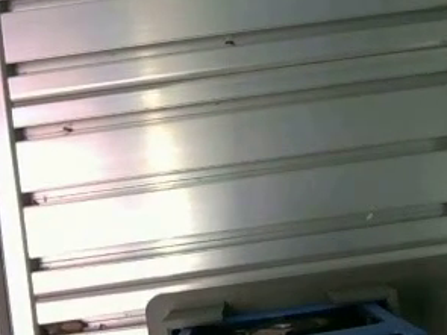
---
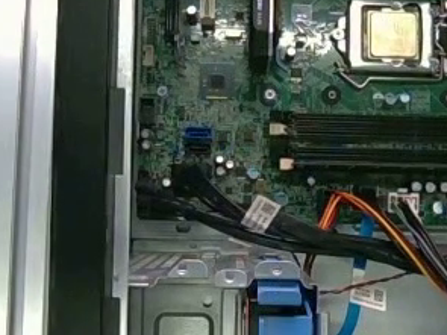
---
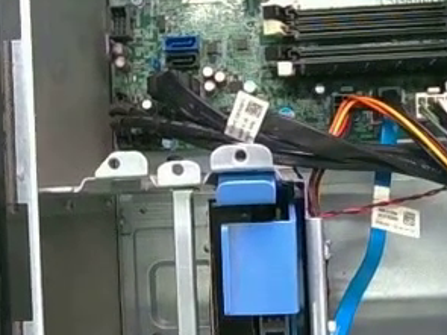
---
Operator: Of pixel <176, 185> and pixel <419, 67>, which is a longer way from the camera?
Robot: Pixel <419, 67>
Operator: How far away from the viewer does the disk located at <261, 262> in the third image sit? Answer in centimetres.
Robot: Approx. 17.0 centimeters
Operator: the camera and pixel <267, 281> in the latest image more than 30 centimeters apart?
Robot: No
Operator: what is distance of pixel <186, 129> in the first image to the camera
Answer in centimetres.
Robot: Approx. 37.0 centimeters
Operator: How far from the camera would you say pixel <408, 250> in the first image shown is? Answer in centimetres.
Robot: Approx. 35.8 centimeters
